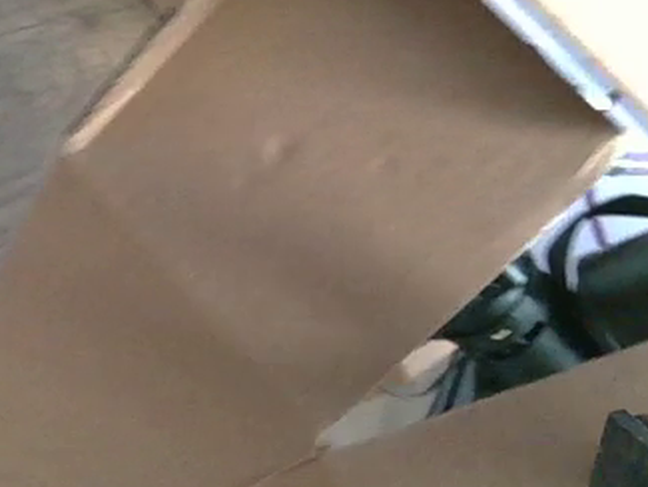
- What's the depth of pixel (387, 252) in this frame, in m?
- around 0.155 metres
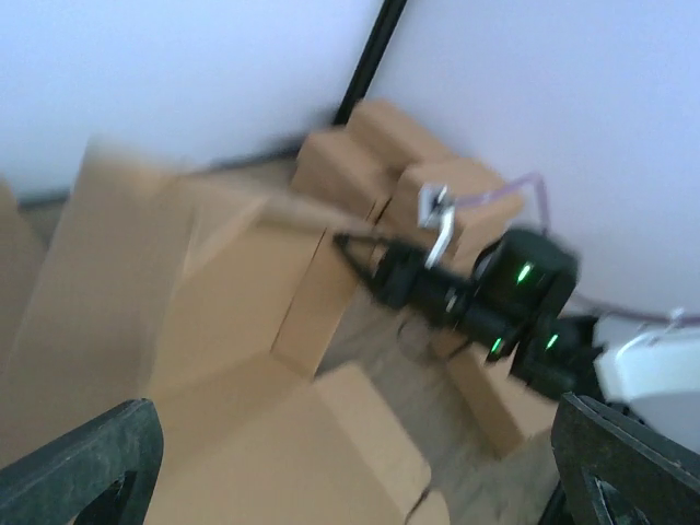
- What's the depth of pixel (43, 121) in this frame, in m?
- around 0.521 metres
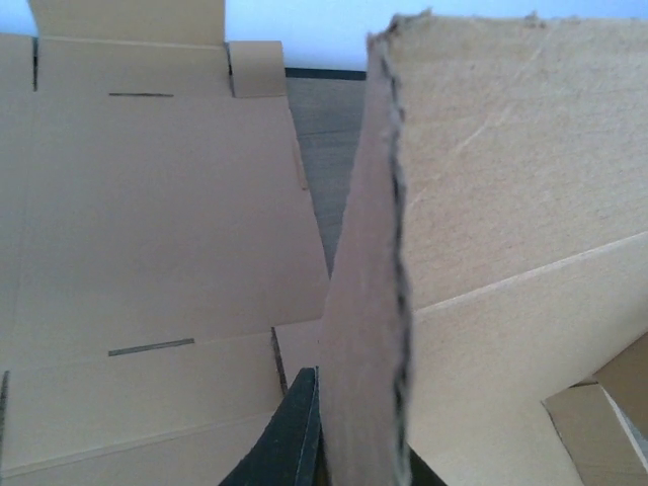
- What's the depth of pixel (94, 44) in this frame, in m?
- around 0.390 metres
